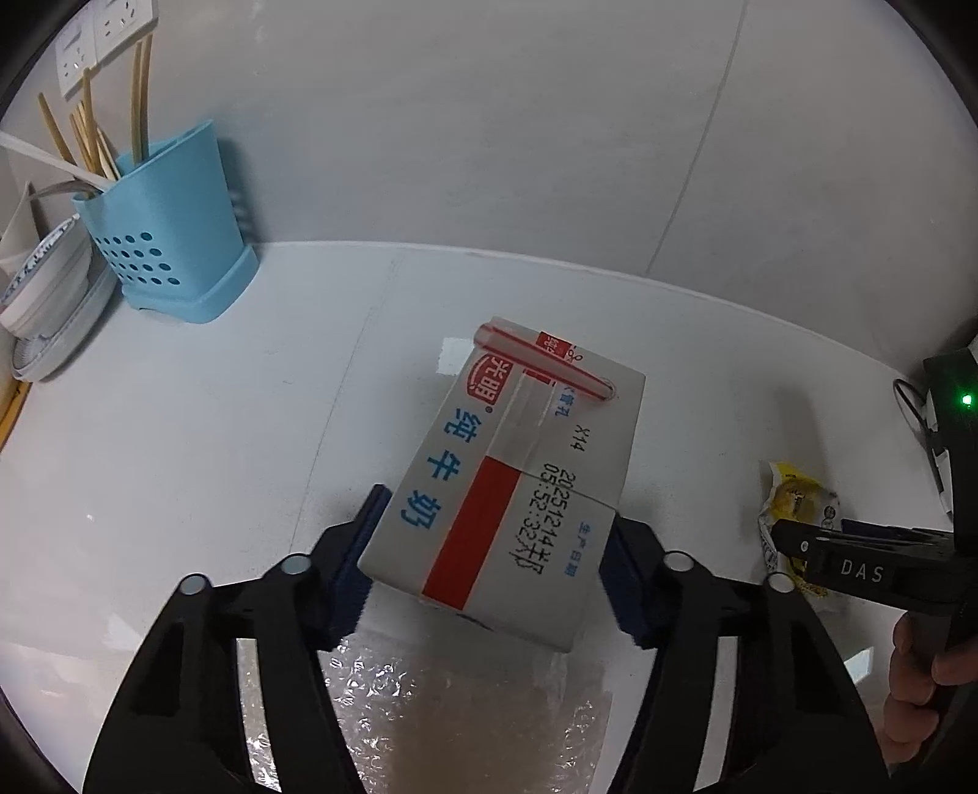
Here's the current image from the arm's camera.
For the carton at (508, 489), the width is 1.5 in.
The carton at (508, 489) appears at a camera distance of 2.6 in.
